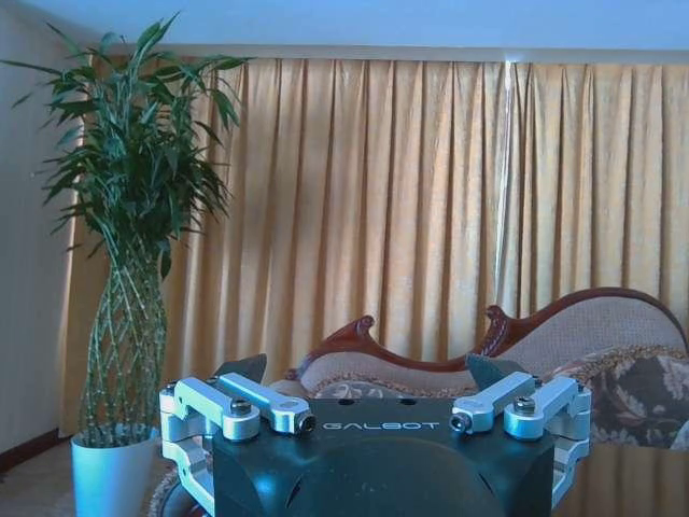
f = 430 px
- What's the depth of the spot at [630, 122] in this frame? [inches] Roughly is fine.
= 94
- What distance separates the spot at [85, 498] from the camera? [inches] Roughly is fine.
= 66
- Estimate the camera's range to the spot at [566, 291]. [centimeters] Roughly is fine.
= 236
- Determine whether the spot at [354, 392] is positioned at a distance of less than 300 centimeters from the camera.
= yes
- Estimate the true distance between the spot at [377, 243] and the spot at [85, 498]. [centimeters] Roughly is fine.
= 176
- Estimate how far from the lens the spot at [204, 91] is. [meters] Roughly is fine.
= 2.07
